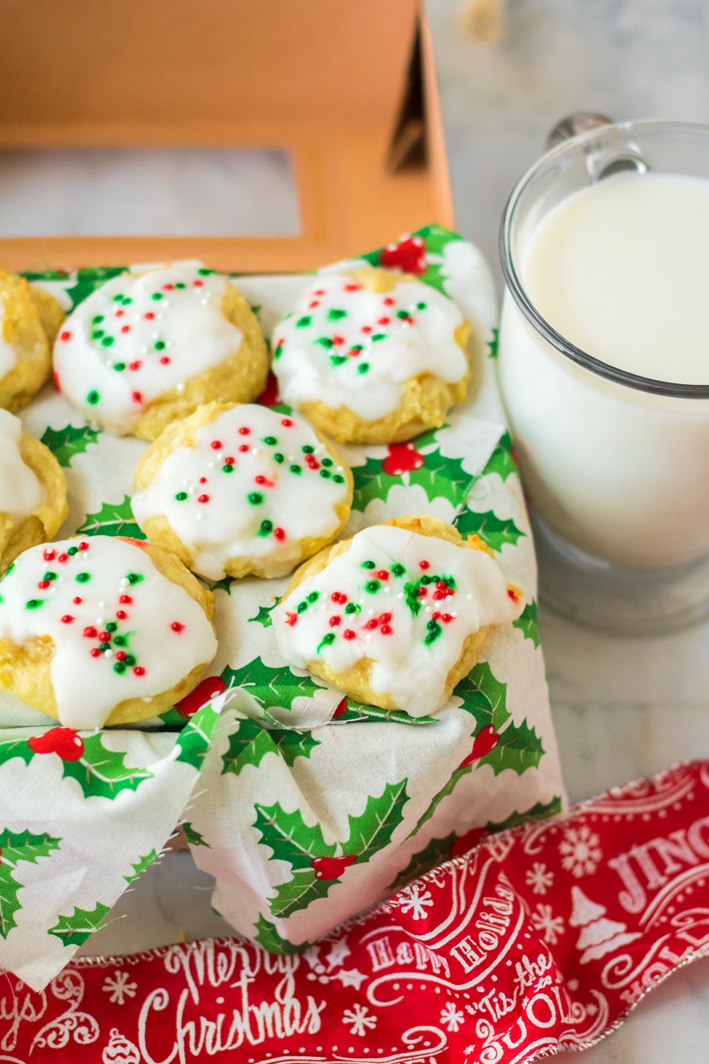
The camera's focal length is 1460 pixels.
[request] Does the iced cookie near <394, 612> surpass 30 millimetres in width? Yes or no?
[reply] yes
